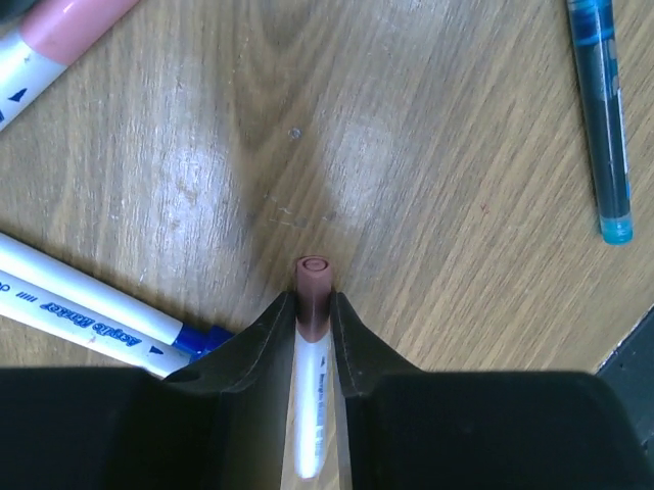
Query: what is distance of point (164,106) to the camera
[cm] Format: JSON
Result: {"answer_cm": 11.3}
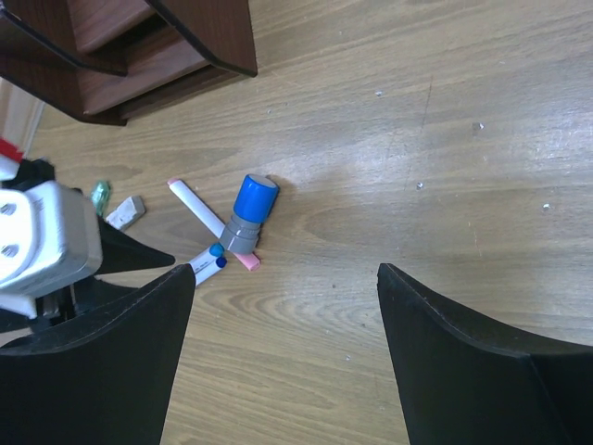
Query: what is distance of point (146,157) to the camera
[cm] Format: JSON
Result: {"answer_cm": 37.6}
